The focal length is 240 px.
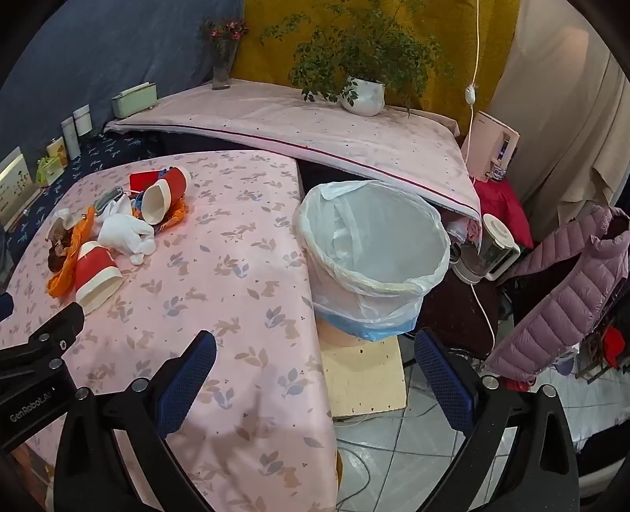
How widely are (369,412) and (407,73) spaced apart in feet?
3.10

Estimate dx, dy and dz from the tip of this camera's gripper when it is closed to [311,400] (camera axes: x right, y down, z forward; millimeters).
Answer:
(-6, 93, 80)

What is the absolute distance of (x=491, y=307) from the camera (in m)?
0.66

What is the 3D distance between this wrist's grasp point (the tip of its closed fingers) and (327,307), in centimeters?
20.9

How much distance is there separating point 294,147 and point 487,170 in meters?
0.69

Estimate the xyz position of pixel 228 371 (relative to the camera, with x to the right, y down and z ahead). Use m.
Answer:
(-0.088, 0.107, 0.217)

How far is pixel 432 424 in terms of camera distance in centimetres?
80.4

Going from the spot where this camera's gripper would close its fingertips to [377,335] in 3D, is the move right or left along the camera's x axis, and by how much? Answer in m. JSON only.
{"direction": "right", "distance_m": 0.086}

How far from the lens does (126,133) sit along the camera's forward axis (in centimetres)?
66.5

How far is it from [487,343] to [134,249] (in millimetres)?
870

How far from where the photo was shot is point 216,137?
1.764 feet

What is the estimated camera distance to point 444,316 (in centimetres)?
62.0

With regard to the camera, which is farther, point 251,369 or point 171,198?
point 171,198

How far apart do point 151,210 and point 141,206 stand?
3.7 cm

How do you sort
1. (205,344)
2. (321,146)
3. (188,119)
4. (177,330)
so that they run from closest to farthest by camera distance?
(205,344), (177,330), (321,146), (188,119)

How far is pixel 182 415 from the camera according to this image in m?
0.07

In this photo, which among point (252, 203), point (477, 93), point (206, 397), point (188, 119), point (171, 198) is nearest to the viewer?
point (206, 397)

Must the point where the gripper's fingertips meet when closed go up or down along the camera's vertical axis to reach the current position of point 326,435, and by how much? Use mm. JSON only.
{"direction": "down", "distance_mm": 125}

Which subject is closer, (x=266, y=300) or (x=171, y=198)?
(x=266, y=300)

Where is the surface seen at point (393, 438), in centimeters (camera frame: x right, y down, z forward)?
(31.0, 69.7, 76.7)

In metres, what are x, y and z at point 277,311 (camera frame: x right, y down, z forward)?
(-0.043, 0.052, 0.266)

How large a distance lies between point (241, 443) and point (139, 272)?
253 millimetres

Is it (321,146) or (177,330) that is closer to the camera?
(177,330)

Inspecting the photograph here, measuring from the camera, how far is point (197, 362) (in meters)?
0.09

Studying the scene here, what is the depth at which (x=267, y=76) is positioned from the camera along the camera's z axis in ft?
3.25

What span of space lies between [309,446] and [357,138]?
24.97 inches

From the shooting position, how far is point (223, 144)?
1.814ft
